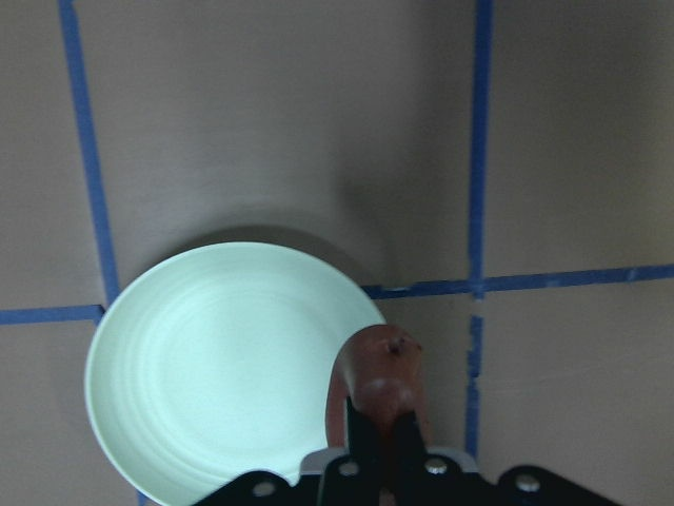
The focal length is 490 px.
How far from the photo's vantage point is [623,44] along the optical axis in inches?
12.13

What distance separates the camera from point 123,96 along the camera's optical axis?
29.8cm

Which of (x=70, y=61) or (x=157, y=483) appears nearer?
(x=70, y=61)

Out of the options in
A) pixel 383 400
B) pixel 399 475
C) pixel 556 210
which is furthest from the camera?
pixel 556 210

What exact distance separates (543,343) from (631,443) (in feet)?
0.379

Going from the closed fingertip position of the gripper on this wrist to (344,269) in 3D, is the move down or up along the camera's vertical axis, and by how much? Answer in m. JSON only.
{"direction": "up", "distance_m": 0.047}

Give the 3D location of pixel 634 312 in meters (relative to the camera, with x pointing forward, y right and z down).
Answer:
(0.349, 0.211, 0.043)

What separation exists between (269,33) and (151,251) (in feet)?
0.513

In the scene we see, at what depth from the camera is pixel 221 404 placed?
34.2 centimetres

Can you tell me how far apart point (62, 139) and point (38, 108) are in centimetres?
2.3

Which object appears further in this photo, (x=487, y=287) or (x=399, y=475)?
(x=487, y=287)

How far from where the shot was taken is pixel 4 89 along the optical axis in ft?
0.960

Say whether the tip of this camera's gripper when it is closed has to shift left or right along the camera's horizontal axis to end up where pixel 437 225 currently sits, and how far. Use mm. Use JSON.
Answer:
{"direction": "right", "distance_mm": 52}

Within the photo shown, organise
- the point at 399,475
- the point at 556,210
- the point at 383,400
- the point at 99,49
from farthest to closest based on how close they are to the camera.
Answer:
the point at 556,210 > the point at 99,49 > the point at 383,400 > the point at 399,475

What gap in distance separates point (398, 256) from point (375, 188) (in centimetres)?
4.9

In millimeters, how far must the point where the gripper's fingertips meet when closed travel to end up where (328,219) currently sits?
181

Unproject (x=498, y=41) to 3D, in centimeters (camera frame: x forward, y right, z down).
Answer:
(30.2, 9.8, -13.1)

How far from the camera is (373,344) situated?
0.572 ft

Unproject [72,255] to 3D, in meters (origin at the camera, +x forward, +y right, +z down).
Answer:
(0.315, -0.174, 0.002)

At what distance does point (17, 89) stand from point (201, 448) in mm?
263

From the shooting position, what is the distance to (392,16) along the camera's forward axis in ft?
0.971

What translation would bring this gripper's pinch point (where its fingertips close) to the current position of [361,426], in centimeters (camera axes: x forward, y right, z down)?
(-2.2, -0.6, -0.9)

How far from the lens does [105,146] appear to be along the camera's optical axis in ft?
0.995

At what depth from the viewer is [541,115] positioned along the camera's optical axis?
0.315 metres

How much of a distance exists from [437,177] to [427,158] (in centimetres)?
1.4

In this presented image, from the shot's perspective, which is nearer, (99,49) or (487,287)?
(99,49)

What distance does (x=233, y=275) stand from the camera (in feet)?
1.033
